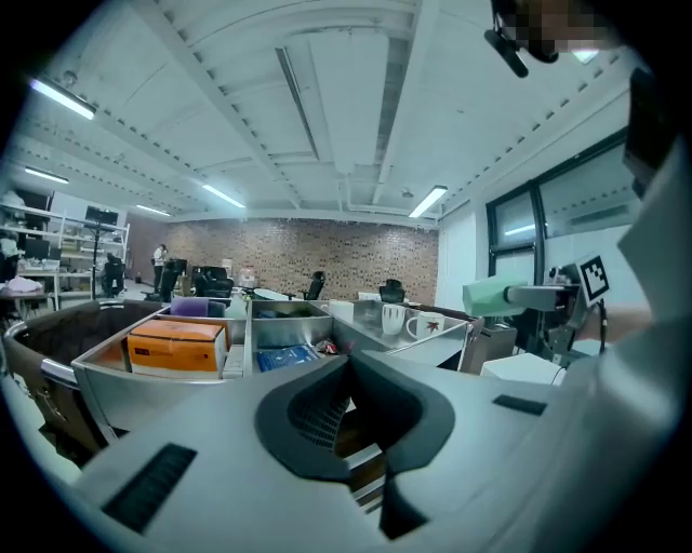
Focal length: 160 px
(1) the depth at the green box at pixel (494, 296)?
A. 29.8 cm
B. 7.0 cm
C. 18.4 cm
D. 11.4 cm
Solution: C
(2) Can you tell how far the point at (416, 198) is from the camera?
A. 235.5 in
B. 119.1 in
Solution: B
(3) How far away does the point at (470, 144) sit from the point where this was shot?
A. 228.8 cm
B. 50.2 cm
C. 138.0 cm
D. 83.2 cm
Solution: C
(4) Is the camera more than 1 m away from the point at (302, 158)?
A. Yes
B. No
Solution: A
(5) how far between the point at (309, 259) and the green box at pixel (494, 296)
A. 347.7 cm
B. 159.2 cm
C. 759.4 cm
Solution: A
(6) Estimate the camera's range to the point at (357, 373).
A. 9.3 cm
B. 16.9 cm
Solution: A
